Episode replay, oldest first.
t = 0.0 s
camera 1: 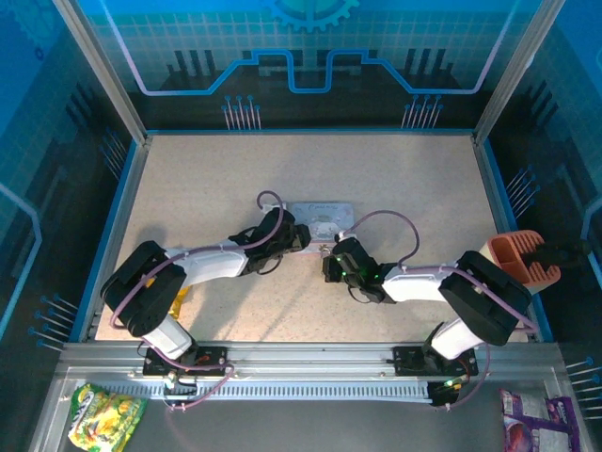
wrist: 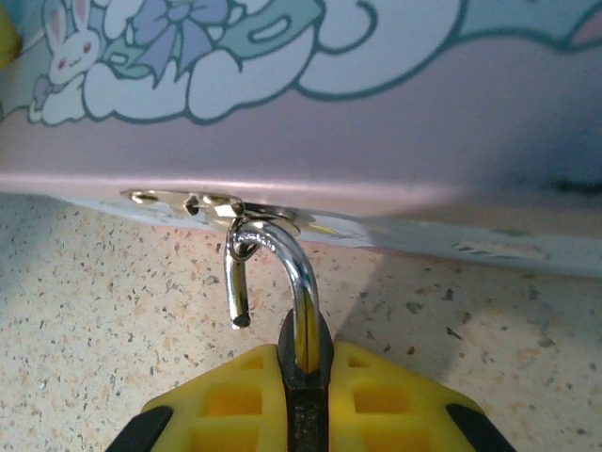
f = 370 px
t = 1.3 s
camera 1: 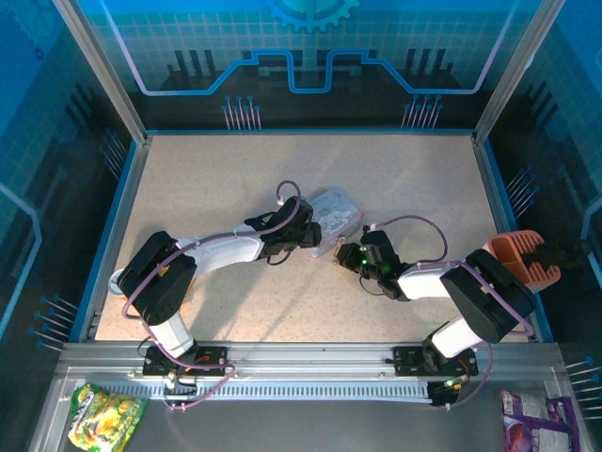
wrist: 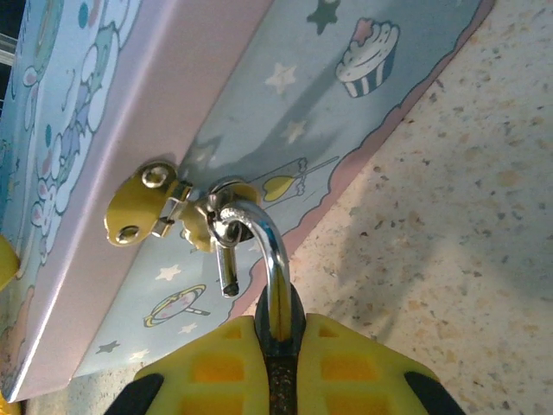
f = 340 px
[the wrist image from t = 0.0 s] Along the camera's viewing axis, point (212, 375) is 76mm out.
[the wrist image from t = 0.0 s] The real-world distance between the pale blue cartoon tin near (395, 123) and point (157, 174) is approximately 41mm.
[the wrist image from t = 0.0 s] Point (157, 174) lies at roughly 64mm from the camera.
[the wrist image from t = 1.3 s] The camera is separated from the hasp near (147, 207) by 76mm.
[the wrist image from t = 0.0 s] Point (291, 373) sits 76mm from the camera.
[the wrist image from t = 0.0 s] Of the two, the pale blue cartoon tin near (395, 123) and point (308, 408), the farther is point (308, 408).
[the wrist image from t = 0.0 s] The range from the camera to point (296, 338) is 84mm.
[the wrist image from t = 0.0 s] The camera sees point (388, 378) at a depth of 73mm.
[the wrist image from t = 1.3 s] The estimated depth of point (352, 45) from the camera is 76mm.
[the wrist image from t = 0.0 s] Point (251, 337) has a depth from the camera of 122mm.
